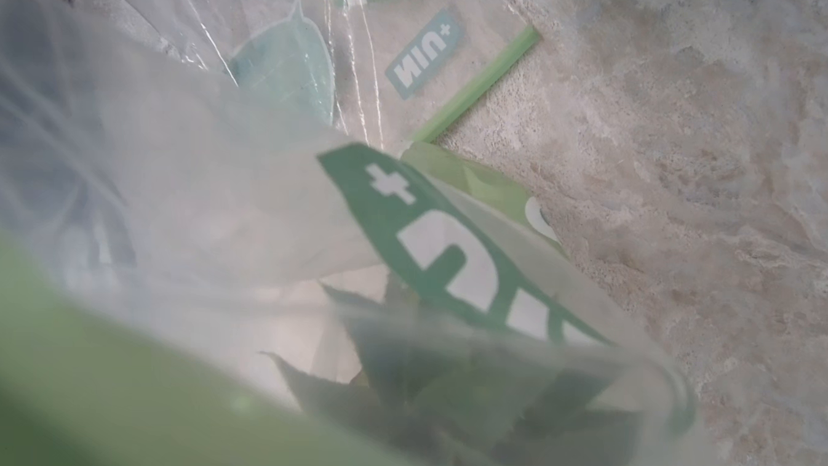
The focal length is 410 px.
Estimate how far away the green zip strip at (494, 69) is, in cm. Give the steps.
Real size ≈ 12.5 cm
Edges: (419, 142), (536, 30)
Size in pixels = √((536 - 419)² + (142 - 30)²) = 162 px
Depth = focal length · real size / size in pixels = 410 · 12.5 / 162 = 31.6 cm
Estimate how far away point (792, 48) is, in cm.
31.4
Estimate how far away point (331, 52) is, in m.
0.33
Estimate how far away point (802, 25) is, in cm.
31.5
